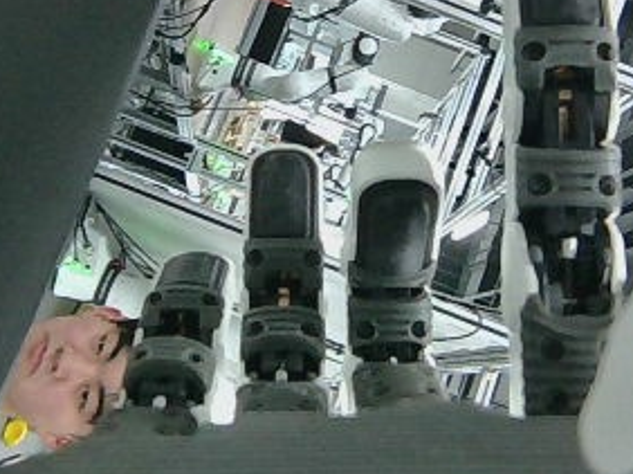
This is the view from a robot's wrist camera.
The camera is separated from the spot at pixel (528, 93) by 7.1in.
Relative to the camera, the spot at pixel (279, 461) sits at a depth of 4.1in.
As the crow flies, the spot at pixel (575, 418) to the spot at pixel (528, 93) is 3.2in.
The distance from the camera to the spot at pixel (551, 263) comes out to 6.9in.
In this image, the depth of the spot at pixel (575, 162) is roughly 7.0in.
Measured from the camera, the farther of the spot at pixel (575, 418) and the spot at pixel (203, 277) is the spot at pixel (203, 277).
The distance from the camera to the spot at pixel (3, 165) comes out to 22.7in.
